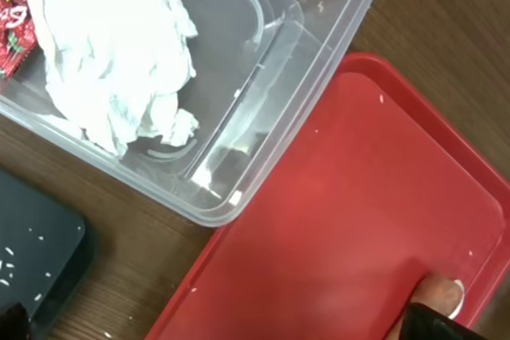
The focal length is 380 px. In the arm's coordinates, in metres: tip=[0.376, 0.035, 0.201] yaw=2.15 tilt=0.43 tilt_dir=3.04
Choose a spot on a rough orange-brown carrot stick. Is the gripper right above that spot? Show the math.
Rough orange-brown carrot stick: at (438, 293)
Going straight down, the gripper lands at: (140, 197)
Error right in the image ~ 0.271 m
Error up in the image ~ -0.096 m
Image right, in the arm's axes = (cos(yaw), sin(yaw)) = (cos(2.15), sin(2.15)) = (-0.547, 0.837)
Image up, in the arm's axes = (-sin(yaw), cos(yaw)) = (-0.837, -0.547)
Move = error right * image right + error up * image up = 0.271 * (-0.547, 0.837) + (-0.096) * (-0.837, -0.547) = (-0.068, 0.279) m
Target = tip + move = (0.376, 0.035) + (-0.068, 0.279) = (0.308, 0.314) m
Length of the move = sqrt((-0.068)**2 + 0.279**2) = 0.287 m
Lined up (within 0.02 m)? 0.287 >= 0.02, so no
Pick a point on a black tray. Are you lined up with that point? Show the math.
Black tray: at (19, 215)
Going straight down, the gripper lands at: (140, 197)
Error right in the image ~ -0.088 m
Error up in the image ~ -0.010 m
Image right, in the arm's axes = (cos(yaw), sin(yaw)) = (cos(2.15), sin(2.15)) = (-0.547, 0.837)
Image up, in the arm's axes = (-sin(yaw), cos(yaw)) = (-0.837, -0.547)
Move = error right * image right + error up * image up = -0.088 * (-0.547, 0.837) + (-0.010) * (-0.837, -0.547) = (0.057, -0.068) m
Target = tip + move = (0.376, 0.035) + (0.057, -0.068) = (0.433, -0.033) m
Length of the move = sqrt(0.057**2 + (-0.068)**2) = 0.089 m
Lined up (within 0.02 m)? 0.089 >= 0.02, so no
